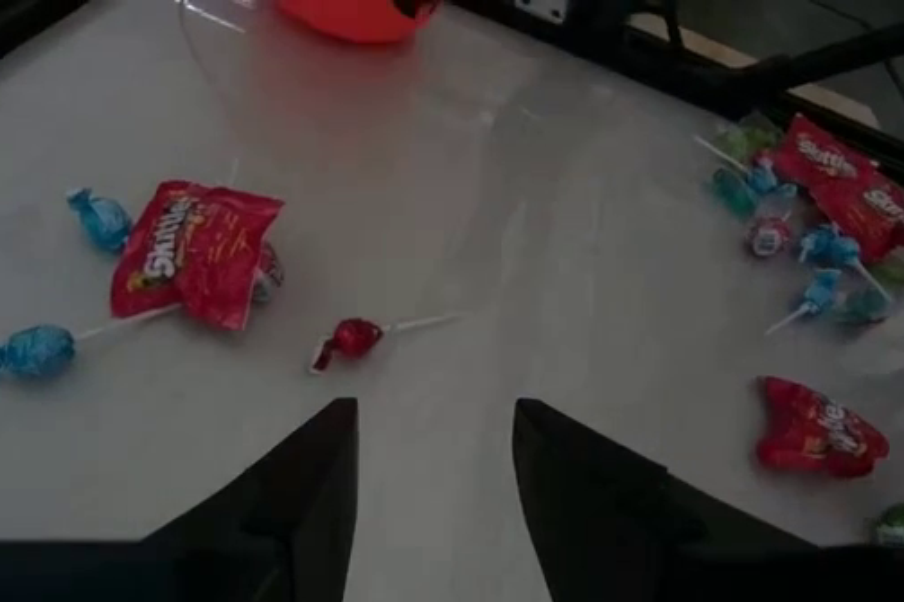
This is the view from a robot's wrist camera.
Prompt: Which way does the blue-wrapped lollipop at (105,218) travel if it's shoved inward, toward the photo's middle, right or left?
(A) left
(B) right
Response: (B) right

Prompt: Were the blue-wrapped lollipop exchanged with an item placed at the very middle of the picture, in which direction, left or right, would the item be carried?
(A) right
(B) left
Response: (B) left

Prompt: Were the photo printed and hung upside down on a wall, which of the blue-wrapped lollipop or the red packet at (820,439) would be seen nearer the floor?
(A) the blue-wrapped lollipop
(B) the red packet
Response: (A) the blue-wrapped lollipop

